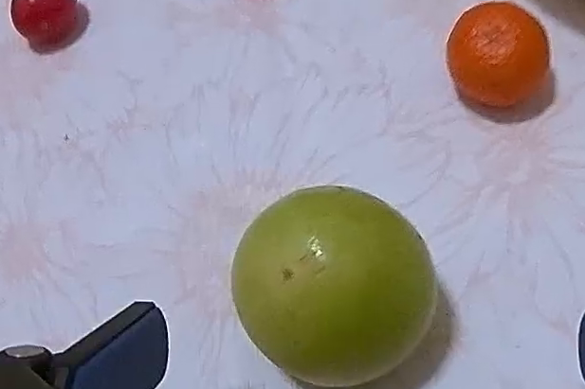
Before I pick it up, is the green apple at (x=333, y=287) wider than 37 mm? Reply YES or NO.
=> YES
